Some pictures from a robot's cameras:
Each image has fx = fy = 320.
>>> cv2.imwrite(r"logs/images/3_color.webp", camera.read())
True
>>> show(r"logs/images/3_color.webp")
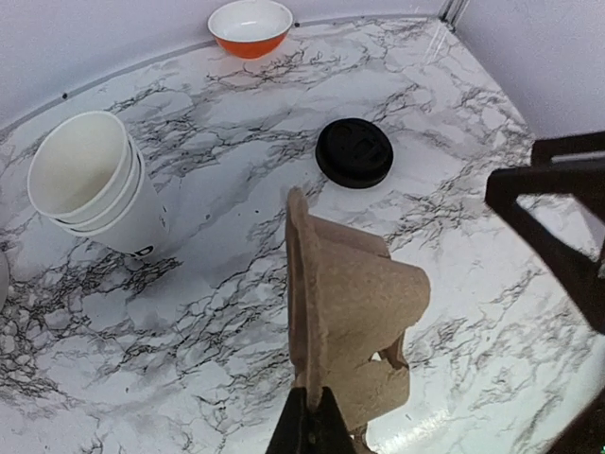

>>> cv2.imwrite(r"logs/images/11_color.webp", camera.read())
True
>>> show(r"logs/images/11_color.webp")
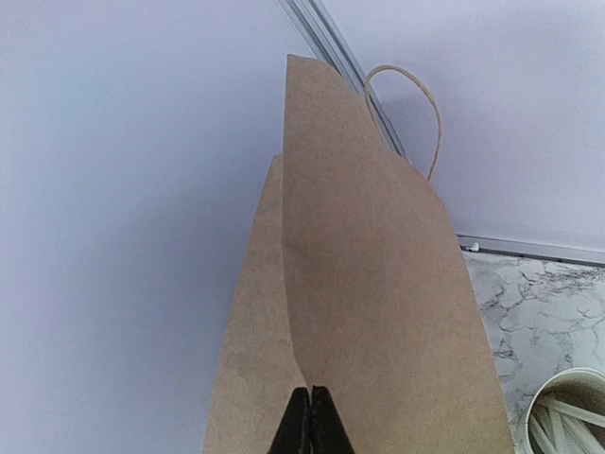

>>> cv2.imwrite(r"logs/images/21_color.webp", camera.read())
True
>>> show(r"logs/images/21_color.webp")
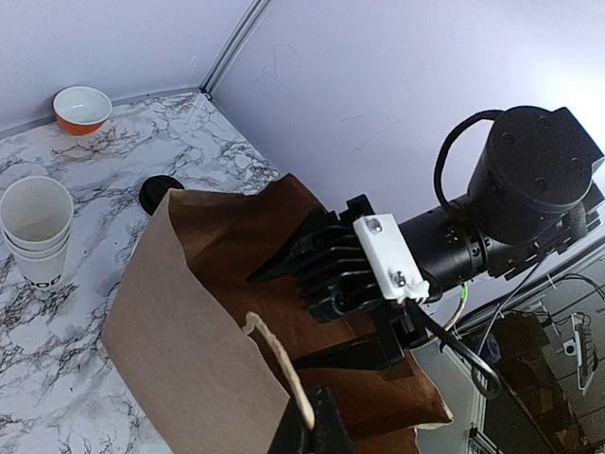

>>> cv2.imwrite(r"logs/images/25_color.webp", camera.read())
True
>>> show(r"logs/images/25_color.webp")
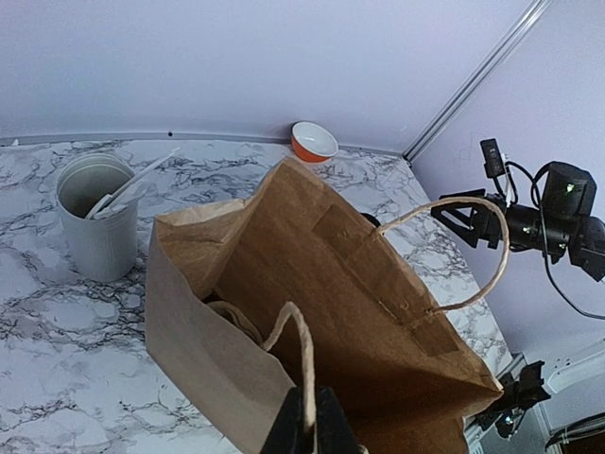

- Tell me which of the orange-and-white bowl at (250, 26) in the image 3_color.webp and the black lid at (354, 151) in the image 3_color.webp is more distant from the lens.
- The orange-and-white bowl.
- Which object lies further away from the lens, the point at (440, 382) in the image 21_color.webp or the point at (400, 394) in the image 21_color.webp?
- The point at (440, 382) in the image 21_color.webp.
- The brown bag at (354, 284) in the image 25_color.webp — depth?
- Approx. 24.6cm.
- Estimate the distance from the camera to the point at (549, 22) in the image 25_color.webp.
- Approx. 56.2cm.
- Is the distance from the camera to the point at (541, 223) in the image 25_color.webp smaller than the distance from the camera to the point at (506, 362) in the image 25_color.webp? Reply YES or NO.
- YES.
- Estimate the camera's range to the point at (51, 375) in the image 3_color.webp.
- Approx. 24.7cm.
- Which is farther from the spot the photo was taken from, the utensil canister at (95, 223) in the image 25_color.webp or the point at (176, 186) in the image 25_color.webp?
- The point at (176, 186) in the image 25_color.webp.
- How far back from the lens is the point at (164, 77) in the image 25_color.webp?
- Approx. 51.3cm.
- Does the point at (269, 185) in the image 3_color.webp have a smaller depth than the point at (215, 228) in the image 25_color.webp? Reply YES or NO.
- NO.
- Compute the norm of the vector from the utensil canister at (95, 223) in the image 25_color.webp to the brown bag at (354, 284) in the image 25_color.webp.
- Approx. 27.6cm.
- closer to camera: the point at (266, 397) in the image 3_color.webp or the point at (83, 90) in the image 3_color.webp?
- The point at (266, 397) in the image 3_color.webp.
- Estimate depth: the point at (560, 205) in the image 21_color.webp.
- Approx. 11.3cm.
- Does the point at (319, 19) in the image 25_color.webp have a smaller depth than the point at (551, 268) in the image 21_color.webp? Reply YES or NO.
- YES.
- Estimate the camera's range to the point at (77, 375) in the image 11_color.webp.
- Approx. 19.7cm.
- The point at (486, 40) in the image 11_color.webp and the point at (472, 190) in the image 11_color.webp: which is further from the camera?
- The point at (472, 190) in the image 11_color.webp.
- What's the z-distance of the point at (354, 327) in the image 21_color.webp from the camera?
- Approx. 26.4cm.
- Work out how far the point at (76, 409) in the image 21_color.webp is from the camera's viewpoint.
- Approx. 27.6cm.
